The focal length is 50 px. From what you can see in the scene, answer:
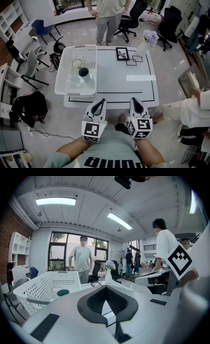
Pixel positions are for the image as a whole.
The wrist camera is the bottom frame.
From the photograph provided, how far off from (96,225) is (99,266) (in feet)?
6.747

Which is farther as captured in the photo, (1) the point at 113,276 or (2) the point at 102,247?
(2) the point at 102,247

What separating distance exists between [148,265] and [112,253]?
4815 millimetres

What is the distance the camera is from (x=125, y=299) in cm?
6.0

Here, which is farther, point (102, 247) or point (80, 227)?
point (102, 247)

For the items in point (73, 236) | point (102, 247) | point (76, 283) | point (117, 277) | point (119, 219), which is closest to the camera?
point (76, 283)

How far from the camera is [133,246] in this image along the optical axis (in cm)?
526.0

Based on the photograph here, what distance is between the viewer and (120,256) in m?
3.200

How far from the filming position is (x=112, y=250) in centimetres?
312.3

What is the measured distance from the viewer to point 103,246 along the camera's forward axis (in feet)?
11.166

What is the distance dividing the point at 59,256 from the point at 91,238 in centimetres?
212.0

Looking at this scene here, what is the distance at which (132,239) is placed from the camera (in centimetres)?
308.0

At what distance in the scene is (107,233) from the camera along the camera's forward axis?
3.047 metres

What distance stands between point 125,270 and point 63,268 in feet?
12.589

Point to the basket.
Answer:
(42,285)

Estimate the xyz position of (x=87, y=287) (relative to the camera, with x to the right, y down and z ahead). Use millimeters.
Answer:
(-210, 318, 520)

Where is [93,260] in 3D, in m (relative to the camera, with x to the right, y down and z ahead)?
(-0.581, 0.024, 2.433)

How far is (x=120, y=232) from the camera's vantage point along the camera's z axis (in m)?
2.779
